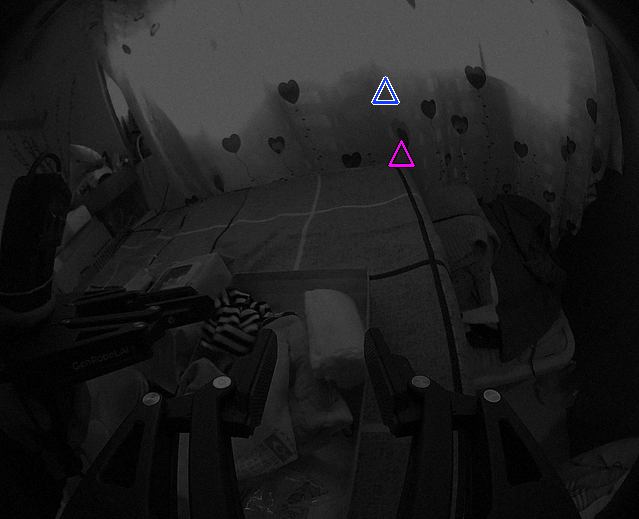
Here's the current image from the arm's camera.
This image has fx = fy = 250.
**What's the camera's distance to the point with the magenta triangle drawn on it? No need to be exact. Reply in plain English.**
The range from the camera to the point with the magenta triangle drawn on it is 53 cm.

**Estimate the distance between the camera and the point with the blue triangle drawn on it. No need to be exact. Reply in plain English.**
The point with the blue triangle drawn on it is at a depth of 42 cm.

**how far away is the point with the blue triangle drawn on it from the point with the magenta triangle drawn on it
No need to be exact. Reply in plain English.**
The estimated distance from the point with the blue triangle drawn on it to the point with the magenta triangle drawn on it is 16 cm.

